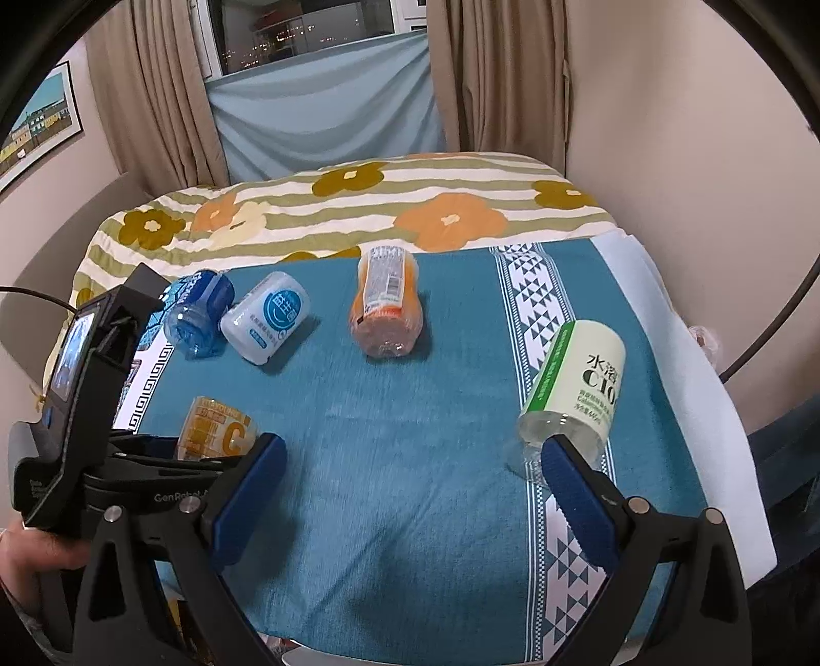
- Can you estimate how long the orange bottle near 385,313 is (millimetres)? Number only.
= 98
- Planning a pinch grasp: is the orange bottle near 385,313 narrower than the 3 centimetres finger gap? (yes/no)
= no
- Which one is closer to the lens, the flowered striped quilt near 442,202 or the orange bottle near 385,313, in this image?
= orange bottle
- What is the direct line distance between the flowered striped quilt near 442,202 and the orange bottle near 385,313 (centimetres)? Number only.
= 68.5
